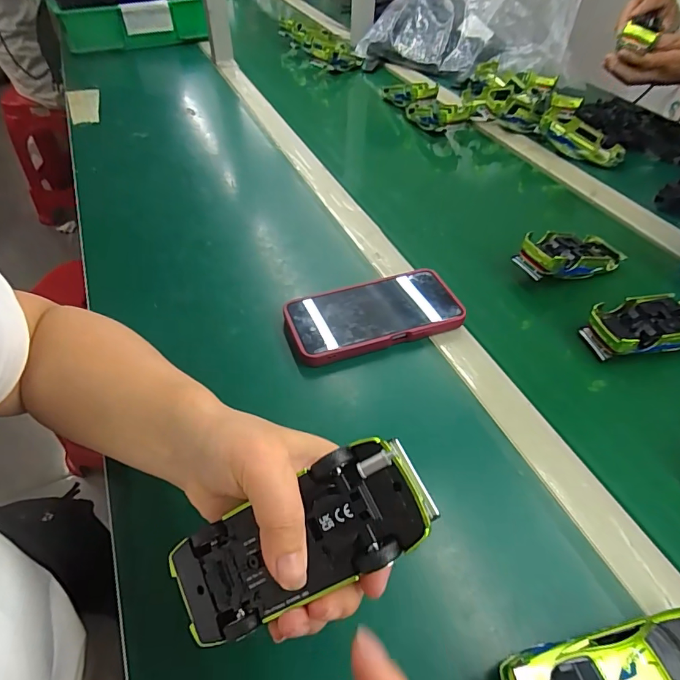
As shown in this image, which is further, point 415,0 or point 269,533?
point 415,0

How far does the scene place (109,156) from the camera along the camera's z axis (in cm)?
67.6

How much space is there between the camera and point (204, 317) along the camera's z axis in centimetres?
43.1

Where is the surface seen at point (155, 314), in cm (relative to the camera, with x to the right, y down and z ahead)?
(-18.7, -2.4, 43.8)

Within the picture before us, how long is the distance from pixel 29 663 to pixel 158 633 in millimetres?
71

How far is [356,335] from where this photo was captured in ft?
1.330

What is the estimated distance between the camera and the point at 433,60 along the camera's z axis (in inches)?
36.51

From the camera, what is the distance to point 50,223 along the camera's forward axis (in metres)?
1.802

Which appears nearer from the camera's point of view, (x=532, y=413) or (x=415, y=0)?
(x=532, y=413)

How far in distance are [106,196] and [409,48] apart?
69.9 centimetres

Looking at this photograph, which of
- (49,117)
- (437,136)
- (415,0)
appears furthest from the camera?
(49,117)

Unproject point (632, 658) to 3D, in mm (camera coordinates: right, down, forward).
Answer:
(148, 162, 215)

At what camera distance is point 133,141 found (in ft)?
2.291

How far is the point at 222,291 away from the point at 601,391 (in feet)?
1.290

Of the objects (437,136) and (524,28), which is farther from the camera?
(524,28)

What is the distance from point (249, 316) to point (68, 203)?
177.2cm

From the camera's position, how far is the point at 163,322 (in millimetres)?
427

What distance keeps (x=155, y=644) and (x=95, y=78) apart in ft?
3.826

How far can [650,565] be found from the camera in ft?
0.931

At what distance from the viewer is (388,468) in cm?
19.1

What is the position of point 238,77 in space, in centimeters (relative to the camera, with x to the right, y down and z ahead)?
(-20.6, -52.1, 89.7)

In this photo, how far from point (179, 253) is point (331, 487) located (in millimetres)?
401

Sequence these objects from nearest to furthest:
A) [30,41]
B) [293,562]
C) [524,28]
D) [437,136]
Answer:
[293,562], [437,136], [524,28], [30,41]
